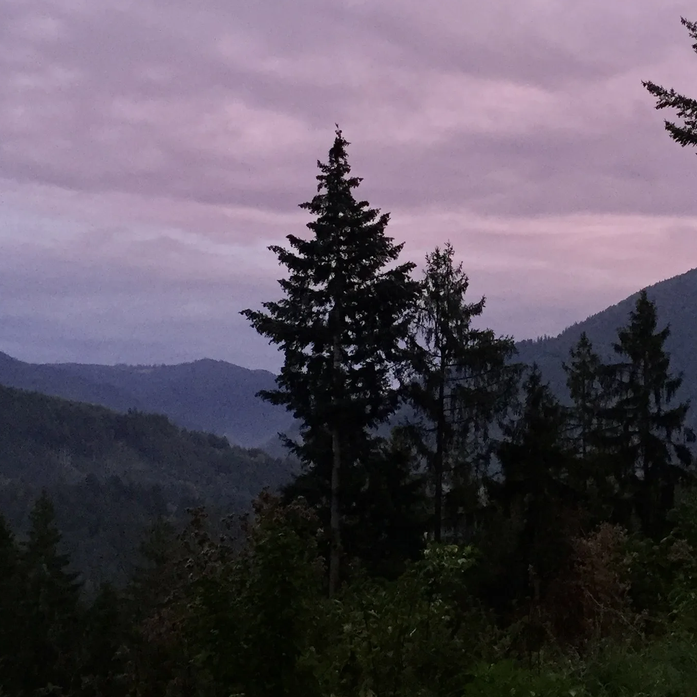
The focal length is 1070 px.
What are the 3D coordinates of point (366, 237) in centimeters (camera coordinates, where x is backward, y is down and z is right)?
(-2736, -285, 45)

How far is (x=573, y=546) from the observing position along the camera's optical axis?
1754 centimetres

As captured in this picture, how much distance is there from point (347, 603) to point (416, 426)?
2158 centimetres

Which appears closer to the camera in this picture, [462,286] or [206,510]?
[206,510]

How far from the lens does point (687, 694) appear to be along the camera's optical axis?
736 cm

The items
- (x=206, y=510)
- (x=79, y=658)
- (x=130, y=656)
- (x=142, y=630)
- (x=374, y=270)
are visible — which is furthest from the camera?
(x=79, y=658)

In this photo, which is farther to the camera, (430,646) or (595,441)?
(595,441)

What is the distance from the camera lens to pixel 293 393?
90.0 ft

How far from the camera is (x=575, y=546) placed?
51.8 ft

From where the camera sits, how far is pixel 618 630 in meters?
10.9

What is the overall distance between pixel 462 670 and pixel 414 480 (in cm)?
2189

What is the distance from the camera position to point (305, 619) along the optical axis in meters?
7.31

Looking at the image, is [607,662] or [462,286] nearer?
[607,662]

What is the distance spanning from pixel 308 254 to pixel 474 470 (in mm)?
8475

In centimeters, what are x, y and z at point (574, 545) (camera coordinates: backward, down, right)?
(-1595, 283, 325)

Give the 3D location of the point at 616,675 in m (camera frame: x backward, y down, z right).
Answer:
(-7.97, 2.32, 1.90)

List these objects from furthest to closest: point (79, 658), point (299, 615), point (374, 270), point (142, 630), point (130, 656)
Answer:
1. point (79, 658)
2. point (130, 656)
3. point (374, 270)
4. point (142, 630)
5. point (299, 615)

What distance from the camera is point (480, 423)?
30.9 metres

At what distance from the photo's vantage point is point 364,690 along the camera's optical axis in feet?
24.4

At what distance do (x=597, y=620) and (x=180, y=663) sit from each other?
175 inches

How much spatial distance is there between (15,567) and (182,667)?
4425 centimetres

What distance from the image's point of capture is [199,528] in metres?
8.91

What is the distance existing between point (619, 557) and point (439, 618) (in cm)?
618
